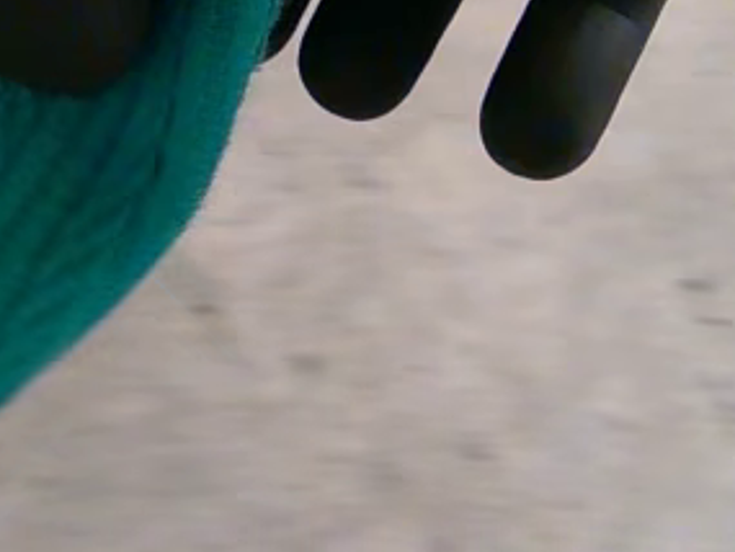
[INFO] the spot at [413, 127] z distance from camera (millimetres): 618
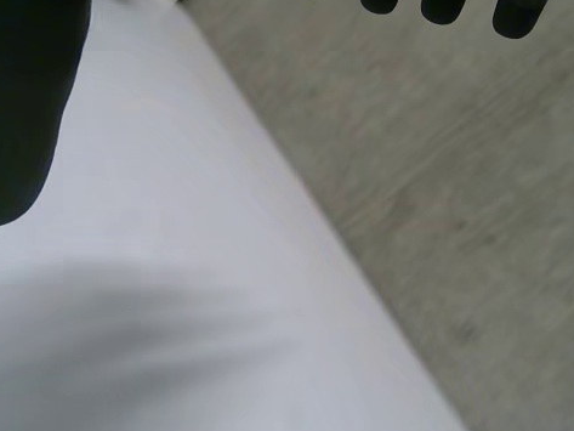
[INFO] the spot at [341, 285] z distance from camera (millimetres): 585
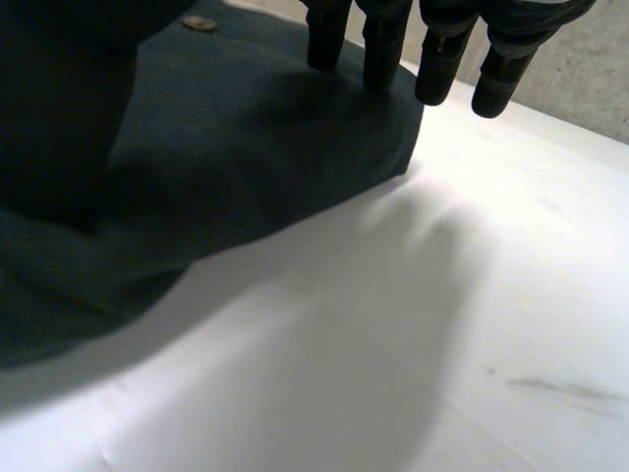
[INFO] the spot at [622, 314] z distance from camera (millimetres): 174
